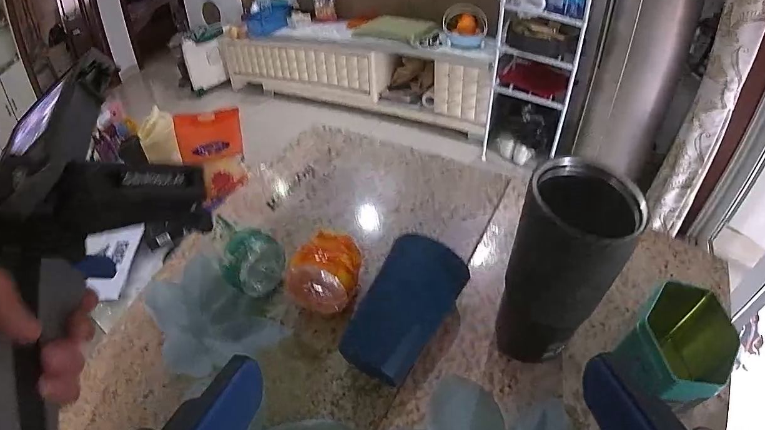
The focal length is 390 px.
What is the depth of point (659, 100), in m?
1.158
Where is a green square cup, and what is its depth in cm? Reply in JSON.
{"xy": [679, 352], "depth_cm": 30.4}
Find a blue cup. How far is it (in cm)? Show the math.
Location: (419, 283)
Edge pixels: (369, 288), (437, 328)
Apparent span = sqrt((437 - 369)^2 + (328 - 288)^2) = 79 px
Real span: about 6.3 cm
Distance from the camera = focal length * real span / apparent span = 390 * 6.3 / 79 = 31.1 cm
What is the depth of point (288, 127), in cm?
186.1
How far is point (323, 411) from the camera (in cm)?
29.3
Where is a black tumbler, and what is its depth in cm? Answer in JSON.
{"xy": [557, 268], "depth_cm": 21.1}
